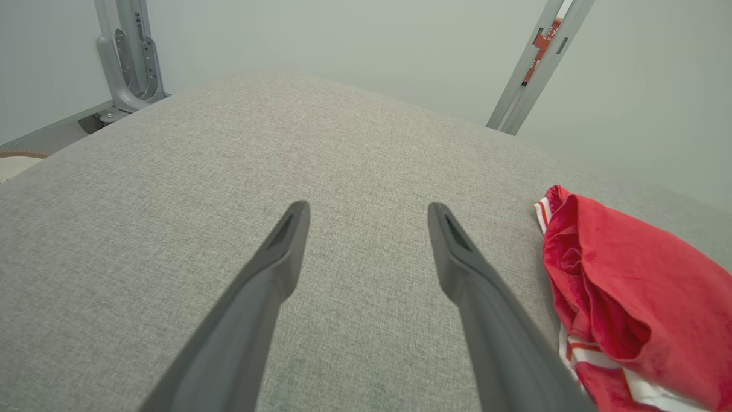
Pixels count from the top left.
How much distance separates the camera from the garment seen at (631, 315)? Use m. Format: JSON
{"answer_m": 0.162}
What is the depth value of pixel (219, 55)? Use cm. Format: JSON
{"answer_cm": 79.9}
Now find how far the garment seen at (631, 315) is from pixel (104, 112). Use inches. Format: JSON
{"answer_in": 43.5}
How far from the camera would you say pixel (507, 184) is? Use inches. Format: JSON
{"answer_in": 12.3}
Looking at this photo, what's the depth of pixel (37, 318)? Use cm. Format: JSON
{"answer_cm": 14.4}
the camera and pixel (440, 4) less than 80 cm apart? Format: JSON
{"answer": true}
